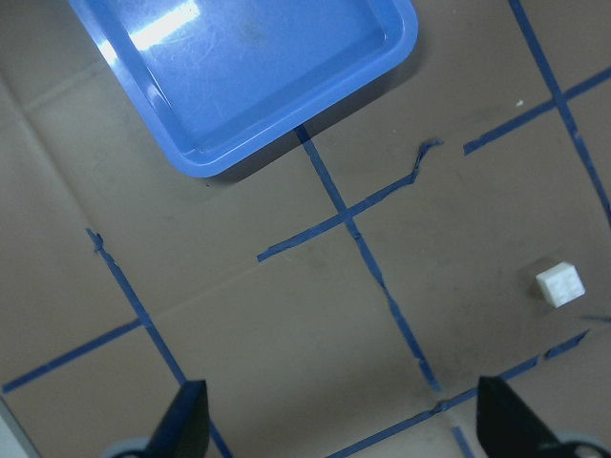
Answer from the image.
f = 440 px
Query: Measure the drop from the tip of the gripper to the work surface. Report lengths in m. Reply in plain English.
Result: To bring its tips level with the work surface, the hand must descend 0.302 m.
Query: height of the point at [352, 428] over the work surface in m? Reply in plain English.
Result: Measured up from the work surface, the point at [352, 428] is at 0.000 m.
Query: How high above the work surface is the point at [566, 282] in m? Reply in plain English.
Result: Measured up from the work surface, the point at [566, 282] is at 0.019 m.
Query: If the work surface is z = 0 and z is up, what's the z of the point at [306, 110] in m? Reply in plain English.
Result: Relative to the work surface, the height of the point at [306, 110] is 0.030 m.
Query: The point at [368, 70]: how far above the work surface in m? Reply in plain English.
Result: Relative to the work surface, the height of the point at [368, 70] is 0.031 m.
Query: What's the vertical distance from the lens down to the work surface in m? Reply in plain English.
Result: The lens's height over the work surface is 0.452 m.
